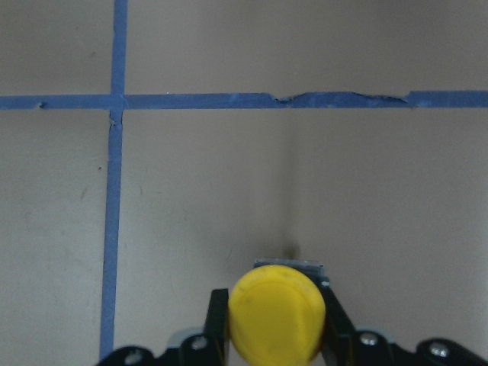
How much should the hand move in the plane at right angles to the fingers to point right at the yellow button?
=> The offset is 0 millimetres right and 14 millimetres up.
